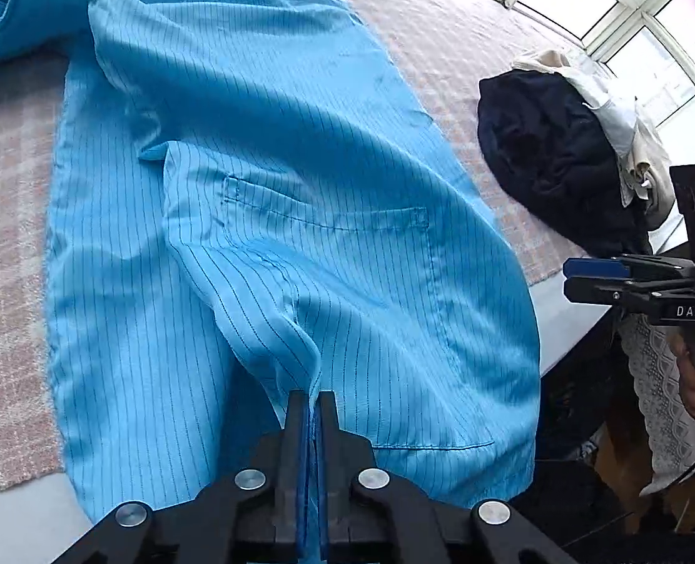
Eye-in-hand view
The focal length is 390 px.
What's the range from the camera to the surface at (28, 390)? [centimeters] 20.0
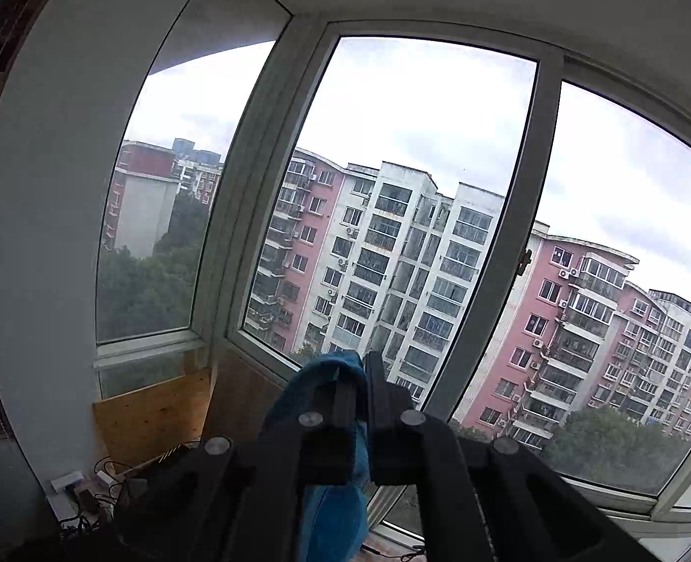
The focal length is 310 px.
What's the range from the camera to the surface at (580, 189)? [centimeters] 53.3
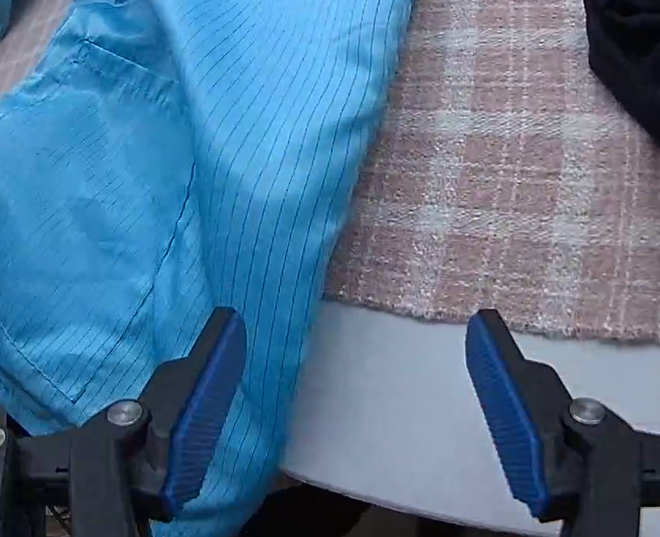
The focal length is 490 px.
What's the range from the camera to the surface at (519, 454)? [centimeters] 7.9
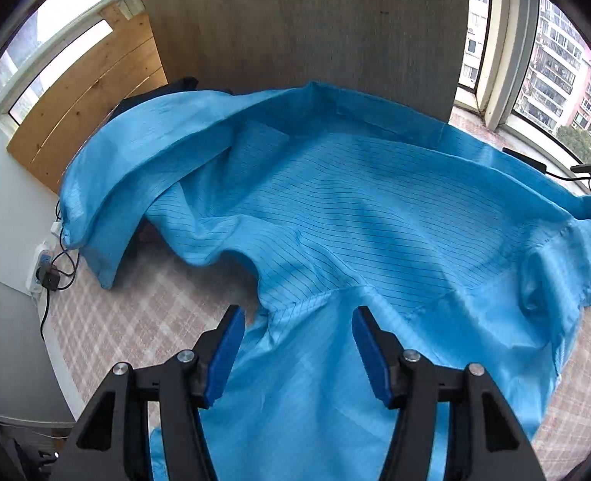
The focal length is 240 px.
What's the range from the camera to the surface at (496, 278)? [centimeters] 14.8
